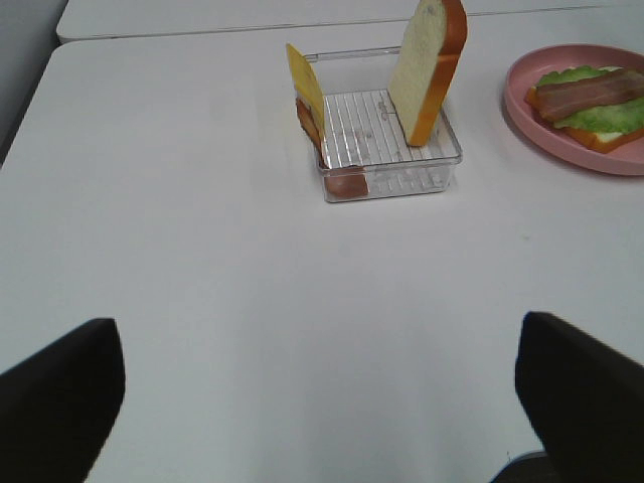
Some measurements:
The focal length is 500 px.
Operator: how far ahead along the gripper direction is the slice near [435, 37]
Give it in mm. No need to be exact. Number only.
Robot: 392
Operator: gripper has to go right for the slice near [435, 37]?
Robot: Yes
